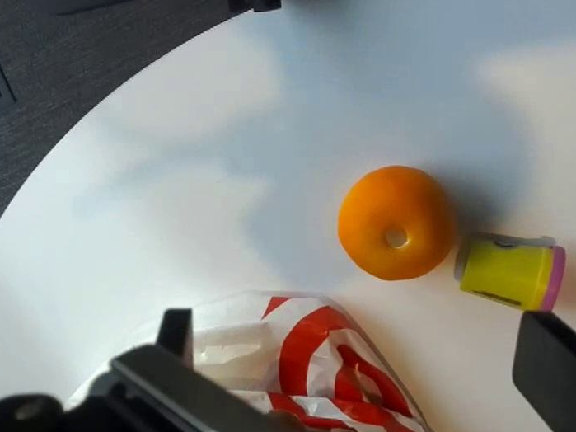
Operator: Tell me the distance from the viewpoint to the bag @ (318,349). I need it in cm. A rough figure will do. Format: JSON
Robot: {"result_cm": 41}
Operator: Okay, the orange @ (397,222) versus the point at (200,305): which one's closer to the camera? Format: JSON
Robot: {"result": "orange @ (397,222)"}
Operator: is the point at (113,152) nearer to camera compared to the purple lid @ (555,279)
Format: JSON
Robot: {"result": false}
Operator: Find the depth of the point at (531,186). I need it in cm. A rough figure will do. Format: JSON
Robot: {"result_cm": 42}
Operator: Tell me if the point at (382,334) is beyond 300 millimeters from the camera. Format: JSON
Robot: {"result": true}
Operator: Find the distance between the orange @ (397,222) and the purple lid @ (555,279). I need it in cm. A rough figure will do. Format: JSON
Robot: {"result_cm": 10}
